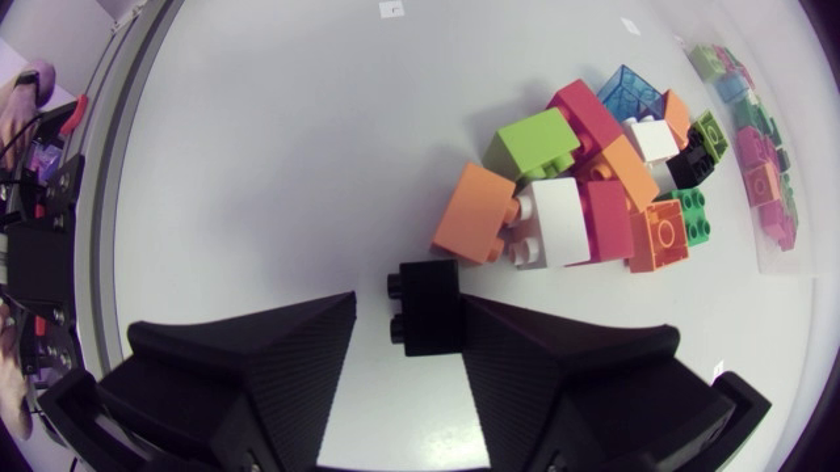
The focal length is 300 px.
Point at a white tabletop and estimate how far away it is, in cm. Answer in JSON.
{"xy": [263, 156], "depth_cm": 14.0}
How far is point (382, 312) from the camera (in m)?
0.124
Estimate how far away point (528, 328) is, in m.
0.066
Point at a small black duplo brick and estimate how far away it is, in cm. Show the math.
Position in the image: (427, 315)
Opposite edges: (400, 309), (463, 306)
Size in the image = sqrt((463 - 400)**2 + (309 - 306)**2) = 63 px
Actual size ~ 2.0 cm
Distance from the camera = focal length * actual size / size in the image = 300 * 2.0 / 63 = 9.5 cm
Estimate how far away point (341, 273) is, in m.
0.128
